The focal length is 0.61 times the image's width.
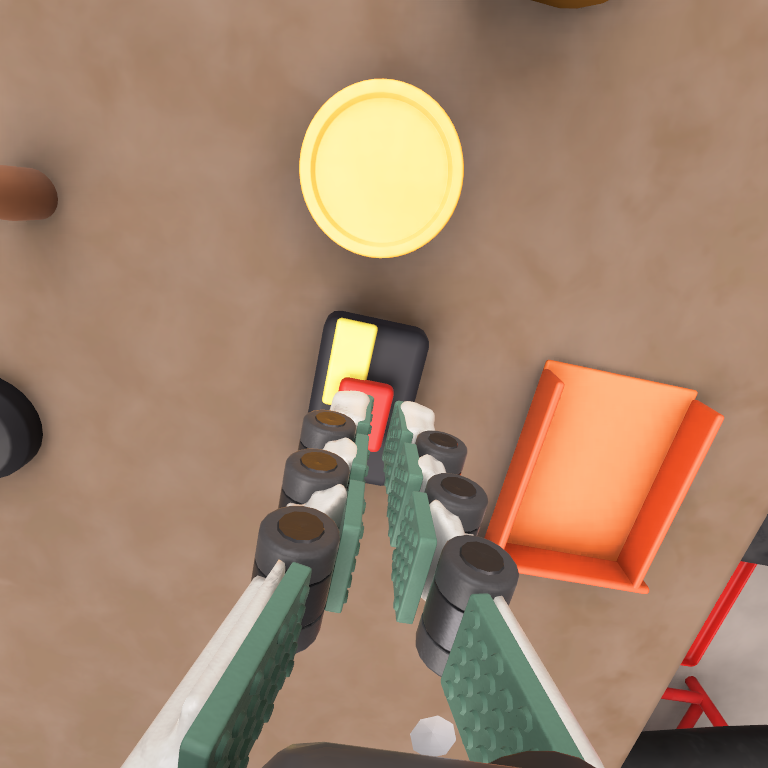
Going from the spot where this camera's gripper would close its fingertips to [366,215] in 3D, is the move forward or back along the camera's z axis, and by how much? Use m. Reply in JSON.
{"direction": "forward", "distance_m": 0.071}

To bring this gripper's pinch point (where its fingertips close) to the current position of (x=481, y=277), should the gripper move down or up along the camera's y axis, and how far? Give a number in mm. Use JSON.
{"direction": "up", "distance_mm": 82}

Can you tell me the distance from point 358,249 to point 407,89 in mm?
68

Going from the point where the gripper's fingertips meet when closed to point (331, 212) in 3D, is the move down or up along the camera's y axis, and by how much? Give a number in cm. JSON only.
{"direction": "up", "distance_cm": 9.8}

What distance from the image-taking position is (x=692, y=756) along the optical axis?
2.182 ft

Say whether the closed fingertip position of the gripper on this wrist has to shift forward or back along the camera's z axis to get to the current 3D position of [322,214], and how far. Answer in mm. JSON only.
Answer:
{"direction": "forward", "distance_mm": 69}

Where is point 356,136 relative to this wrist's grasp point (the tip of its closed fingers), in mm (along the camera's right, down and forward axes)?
(-10, -127, 60)

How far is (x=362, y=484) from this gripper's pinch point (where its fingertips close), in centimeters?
4.0

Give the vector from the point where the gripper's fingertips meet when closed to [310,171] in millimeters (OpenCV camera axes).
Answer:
(-30, -114, 63)

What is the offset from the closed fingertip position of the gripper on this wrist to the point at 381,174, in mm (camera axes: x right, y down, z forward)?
(1, -113, 66)

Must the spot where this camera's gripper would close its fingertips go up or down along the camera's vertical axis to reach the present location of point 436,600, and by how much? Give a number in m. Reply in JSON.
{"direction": "down", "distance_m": 0.020}

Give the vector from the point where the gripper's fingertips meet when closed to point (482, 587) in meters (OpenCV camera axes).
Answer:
(0.019, 0.015, -0.063)

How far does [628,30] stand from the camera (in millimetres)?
238

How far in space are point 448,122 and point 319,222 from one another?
0.228 ft

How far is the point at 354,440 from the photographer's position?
0.141 meters

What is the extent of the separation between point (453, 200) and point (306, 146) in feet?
0.223

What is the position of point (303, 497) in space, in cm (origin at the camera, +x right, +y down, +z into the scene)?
(-1.8, 2.5, 10.6)

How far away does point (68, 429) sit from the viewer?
1.007 ft

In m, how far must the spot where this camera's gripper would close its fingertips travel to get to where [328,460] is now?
0.038

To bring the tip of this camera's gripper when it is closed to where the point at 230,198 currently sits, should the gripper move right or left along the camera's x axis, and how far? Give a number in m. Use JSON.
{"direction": "left", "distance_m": 0.081}
